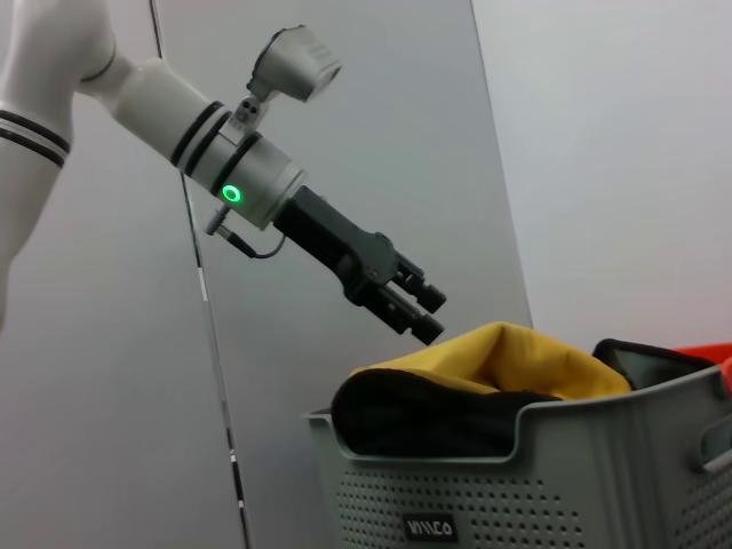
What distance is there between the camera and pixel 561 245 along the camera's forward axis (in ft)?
2.684

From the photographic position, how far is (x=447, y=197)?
859mm

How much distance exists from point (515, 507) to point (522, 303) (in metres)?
0.429

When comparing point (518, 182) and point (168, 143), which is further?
point (518, 182)

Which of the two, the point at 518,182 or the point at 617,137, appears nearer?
the point at 617,137

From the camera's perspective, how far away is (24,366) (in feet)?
2.341

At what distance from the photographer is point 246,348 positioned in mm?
771

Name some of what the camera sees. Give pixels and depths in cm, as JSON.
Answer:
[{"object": "dark cloth", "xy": [412, 418], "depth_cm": 55.2}]

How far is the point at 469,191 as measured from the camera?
869 mm

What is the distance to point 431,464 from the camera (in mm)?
535

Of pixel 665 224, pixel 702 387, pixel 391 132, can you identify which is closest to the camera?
pixel 702 387

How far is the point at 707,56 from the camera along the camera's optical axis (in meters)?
0.621

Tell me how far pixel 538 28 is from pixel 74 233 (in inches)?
22.03

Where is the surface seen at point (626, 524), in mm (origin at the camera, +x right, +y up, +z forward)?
(158, -156, 439)

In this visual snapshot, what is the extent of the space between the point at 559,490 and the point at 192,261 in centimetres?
47.0

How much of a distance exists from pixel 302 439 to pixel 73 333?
10.62 inches

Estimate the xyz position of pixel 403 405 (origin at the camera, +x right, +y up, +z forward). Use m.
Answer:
(0.024, -0.104, 0.559)

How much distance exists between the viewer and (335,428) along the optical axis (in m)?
0.615
